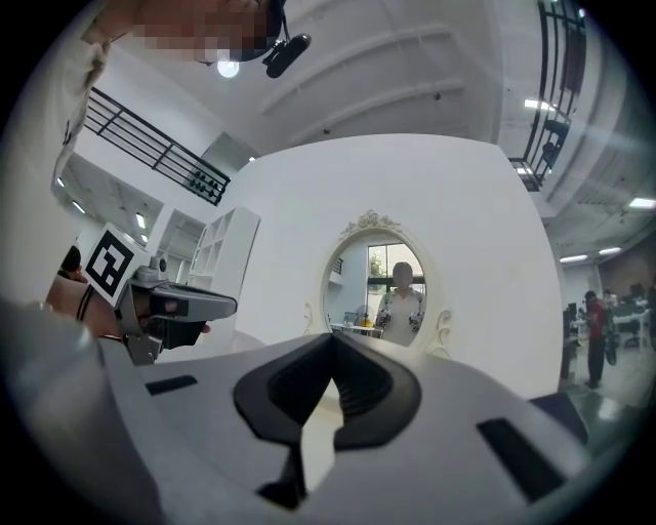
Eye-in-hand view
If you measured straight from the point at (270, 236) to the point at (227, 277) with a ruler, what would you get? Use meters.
0.459
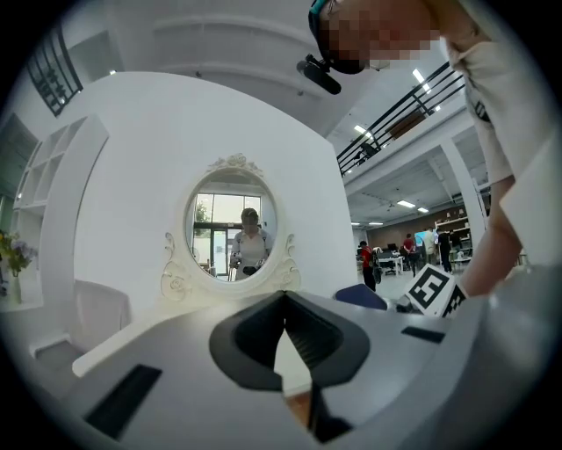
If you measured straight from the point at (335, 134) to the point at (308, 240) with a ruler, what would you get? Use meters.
4.890
